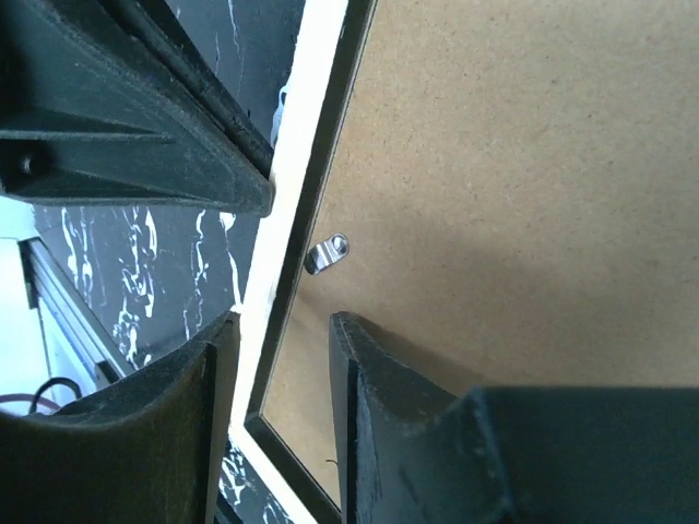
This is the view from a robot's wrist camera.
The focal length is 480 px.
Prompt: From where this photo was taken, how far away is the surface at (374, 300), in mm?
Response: I'd say 139 mm.

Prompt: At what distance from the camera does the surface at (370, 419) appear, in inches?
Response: Roughly 2.8 in.

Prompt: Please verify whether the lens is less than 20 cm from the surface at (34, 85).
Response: Yes

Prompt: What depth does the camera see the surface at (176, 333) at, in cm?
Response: 27.2 cm or so.

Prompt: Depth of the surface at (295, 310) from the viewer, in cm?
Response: 16.8 cm.

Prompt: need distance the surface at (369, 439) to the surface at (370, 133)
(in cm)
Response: Roughly 8.1 cm.

